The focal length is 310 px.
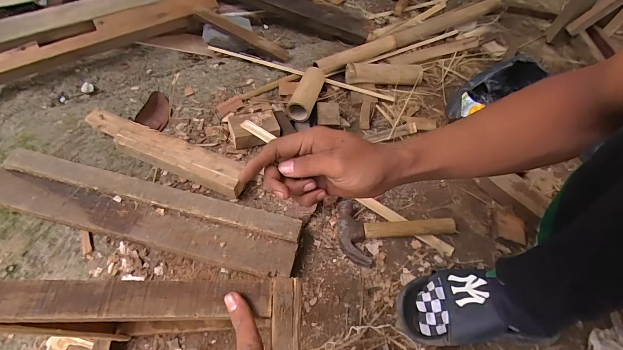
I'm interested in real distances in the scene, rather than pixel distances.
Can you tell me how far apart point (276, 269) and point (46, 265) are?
0.39 m

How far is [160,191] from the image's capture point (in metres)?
0.54

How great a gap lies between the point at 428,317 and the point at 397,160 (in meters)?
0.31

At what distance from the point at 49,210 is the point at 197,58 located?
484 mm

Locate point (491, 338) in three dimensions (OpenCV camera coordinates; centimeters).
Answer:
(27.8, 25.2, 48.0)

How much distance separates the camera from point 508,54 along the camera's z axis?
0.92m

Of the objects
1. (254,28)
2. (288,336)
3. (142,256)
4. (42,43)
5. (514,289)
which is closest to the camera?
(288,336)

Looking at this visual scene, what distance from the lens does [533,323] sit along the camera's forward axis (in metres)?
0.43

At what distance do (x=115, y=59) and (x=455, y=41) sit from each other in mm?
939

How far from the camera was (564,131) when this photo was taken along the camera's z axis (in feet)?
1.05

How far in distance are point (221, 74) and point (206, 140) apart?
0.653 feet

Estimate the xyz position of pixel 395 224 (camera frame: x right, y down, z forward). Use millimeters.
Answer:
(158, 94, 584)

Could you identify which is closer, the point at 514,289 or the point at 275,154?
the point at 275,154

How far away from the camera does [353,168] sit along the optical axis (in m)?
0.28

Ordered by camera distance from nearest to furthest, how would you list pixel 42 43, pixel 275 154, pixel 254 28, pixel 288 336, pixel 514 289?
1. pixel 288 336
2. pixel 275 154
3. pixel 514 289
4. pixel 42 43
5. pixel 254 28

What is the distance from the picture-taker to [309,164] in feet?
0.98

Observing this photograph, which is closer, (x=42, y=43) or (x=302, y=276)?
(x=302, y=276)

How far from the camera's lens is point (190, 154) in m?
0.59

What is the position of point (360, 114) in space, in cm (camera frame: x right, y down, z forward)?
(11.6, -14.3, 73.5)

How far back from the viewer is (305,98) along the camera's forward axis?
68.0cm

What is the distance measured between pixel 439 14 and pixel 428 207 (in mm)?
697

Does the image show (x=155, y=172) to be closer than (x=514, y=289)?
No

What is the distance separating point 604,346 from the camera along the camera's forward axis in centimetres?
52.6
